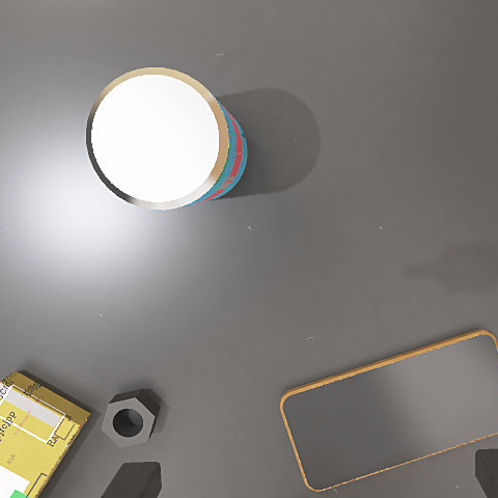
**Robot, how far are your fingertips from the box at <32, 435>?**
31.9 cm

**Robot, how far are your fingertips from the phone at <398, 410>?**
28.3 cm

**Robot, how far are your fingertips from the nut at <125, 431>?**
30.3 cm

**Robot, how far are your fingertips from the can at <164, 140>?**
18.1 cm

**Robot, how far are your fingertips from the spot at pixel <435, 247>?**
28.4 cm

